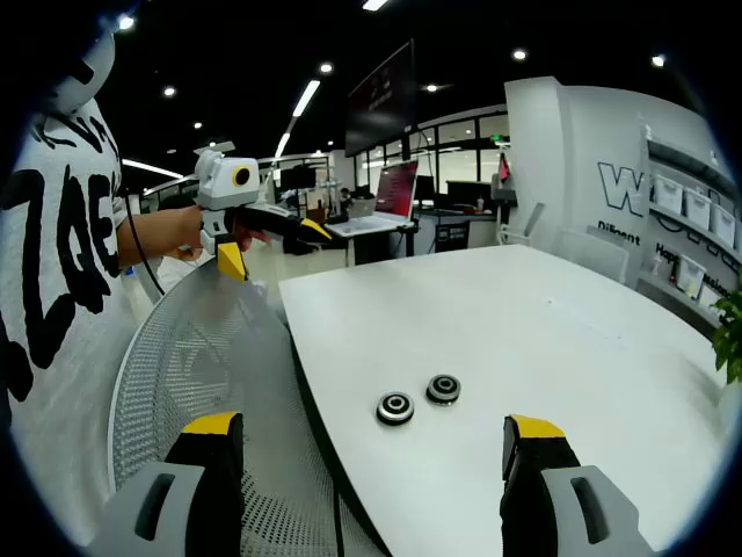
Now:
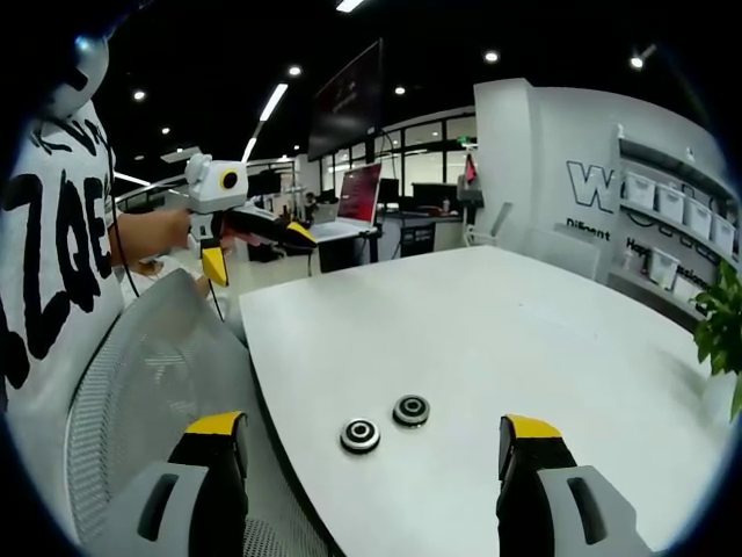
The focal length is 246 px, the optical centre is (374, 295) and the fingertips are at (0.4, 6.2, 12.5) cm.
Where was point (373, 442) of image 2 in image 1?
[407, 414]
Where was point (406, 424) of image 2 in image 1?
[438, 400]
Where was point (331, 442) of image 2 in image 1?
[367, 413]
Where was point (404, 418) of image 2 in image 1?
[436, 395]
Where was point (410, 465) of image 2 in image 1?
[441, 440]
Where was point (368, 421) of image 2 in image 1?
[403, 395]
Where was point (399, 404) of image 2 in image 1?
[433, 382]
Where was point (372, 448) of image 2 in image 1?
[406, 420]
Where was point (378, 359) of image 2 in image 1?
[413, 341]
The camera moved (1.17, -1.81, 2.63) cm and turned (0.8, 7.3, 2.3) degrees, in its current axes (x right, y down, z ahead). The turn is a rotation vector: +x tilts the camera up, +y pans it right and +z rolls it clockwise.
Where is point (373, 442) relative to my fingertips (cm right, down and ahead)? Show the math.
In image 1: (407, 414)
Lens distortion: too large to triangulate
Depth by eye ~ 22.3 cm
Right of the camera ~ 0.0 cm
Down from the camera ~ 15.2 cm
From the fingertips = (right, down, depth) - fingertips = (0.0, 15.2, 22.3) - (0.4, 6.2, 12.5) = (-0.4, 9.0, 9.8) cm
Between the fingers? no
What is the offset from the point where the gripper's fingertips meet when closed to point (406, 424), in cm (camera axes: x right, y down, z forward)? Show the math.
In image 1: (438, 400)
Lens distortion: too large to triangulate
Depth by eye ~ 25.2 cm
Right of the camera ~ 3.7 cm
Down from the camera ~ 14.7 cm
From the fingertips = (right, down, depth) - fingertips = (3.7, 14.7, 25.2) - (0.4, 6.2, 12.5) = (3.3, 8.5, 12.7) cm
Between the fingers? no
